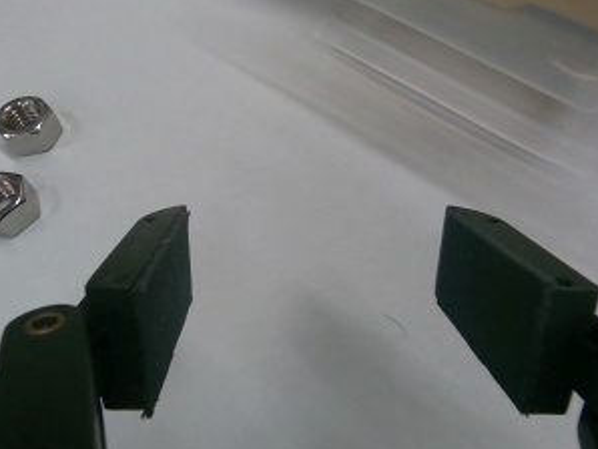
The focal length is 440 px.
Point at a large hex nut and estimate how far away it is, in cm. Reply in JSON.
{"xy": [29, 125], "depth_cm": 18.0}
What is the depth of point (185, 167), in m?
0.17
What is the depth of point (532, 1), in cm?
20.4
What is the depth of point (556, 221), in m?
0.16
